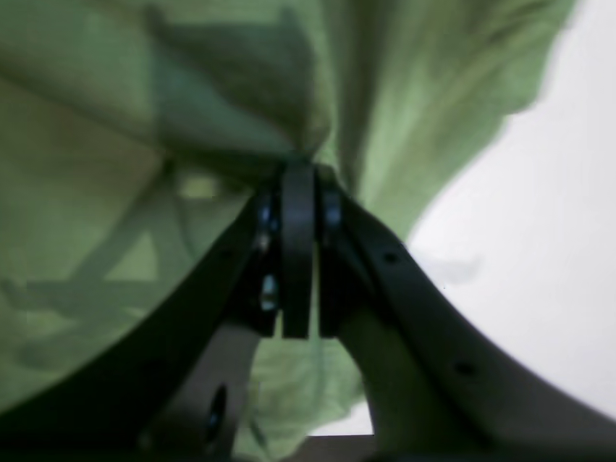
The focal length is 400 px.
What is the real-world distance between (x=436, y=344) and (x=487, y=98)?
0.344 ft

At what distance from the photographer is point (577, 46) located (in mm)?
129

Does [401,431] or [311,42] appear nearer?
[401,431]

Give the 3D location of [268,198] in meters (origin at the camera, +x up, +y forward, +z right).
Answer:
(0.008, 0.099, -0.010)

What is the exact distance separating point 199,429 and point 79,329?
0.111m

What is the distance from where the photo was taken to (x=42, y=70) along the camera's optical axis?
11.7 cm

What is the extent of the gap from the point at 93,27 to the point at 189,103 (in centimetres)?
3.3

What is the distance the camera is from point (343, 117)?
0.435 feet

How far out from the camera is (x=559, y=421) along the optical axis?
50mm

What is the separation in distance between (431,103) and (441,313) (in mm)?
89

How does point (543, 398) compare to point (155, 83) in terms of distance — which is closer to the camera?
point (543, 398)

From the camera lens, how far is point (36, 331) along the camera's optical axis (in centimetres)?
14.8

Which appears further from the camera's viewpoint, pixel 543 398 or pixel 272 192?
pixel 272 192

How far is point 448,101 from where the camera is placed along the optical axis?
0.134m

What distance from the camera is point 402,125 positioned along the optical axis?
0.136 meters

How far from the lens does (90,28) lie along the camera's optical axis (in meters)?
0.114

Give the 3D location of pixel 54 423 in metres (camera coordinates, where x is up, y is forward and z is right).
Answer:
(-0.023, 0.047, -0.030)

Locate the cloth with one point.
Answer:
(22,145)
